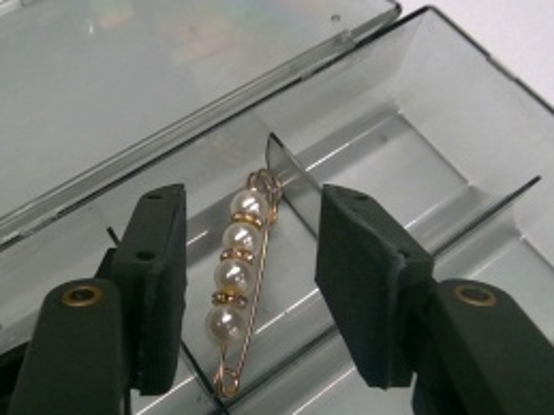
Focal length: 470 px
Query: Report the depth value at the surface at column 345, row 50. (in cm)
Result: Close to 14 centimeters.
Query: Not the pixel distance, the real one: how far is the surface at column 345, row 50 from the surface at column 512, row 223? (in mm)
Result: My estimate is 84 millimeters.
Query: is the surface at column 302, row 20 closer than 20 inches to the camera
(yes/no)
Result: yes
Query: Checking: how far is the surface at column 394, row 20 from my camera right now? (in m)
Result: That's 0.16 meters.
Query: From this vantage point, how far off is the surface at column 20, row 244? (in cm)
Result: It's about 11 centimeters away.
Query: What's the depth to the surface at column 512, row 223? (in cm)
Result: Depth: 17 centimeters.
